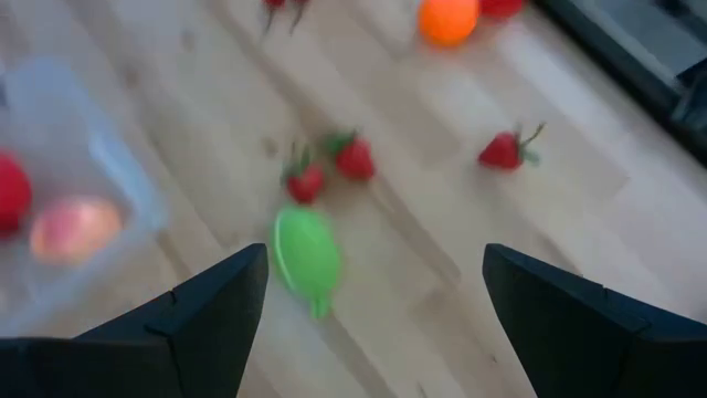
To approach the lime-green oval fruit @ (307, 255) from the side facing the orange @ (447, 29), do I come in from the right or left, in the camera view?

right

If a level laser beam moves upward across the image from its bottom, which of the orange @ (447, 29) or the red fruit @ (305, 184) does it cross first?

the red fruit

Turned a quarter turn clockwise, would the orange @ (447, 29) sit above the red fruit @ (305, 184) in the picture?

no

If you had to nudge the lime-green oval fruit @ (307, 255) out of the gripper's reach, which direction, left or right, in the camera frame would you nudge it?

left

